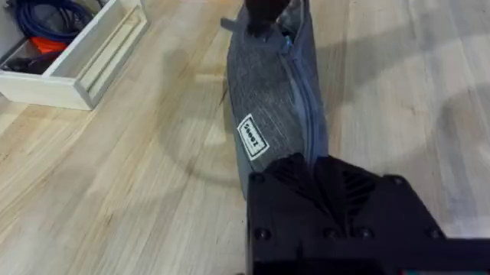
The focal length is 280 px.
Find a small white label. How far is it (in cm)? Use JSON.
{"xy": [254, 141], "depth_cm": 23.3}
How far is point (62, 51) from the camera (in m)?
0.336
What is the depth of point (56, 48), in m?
0.336
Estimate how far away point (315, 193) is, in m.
0.126
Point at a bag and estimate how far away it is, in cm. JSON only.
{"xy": [278, 115], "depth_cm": 22.3}
